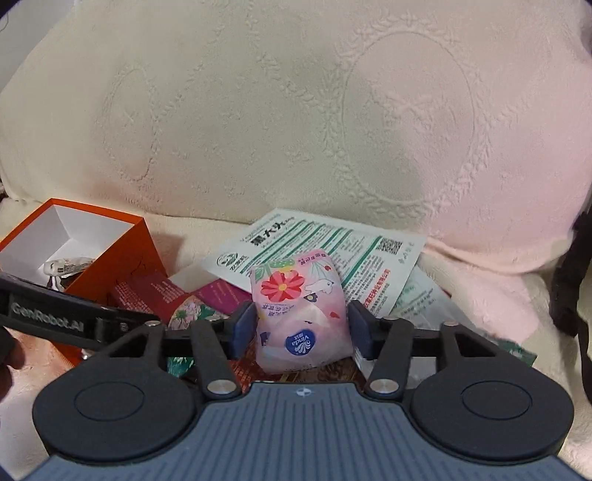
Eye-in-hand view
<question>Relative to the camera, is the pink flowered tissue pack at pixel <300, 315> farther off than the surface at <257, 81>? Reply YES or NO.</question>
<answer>NO</answer>
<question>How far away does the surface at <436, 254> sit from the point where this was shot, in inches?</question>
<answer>It's roughly 10.3 in from the lens.</answer>
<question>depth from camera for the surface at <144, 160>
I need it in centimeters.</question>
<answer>The depth is 34.8 cm.</answer>
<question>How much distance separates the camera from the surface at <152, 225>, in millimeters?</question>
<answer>It's about 378 mm away.</answer>
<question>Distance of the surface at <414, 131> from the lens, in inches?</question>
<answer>The camera is 8.8 in from the surface at <414, 131>.</answer>
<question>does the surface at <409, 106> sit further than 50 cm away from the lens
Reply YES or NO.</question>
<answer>NO</answer>
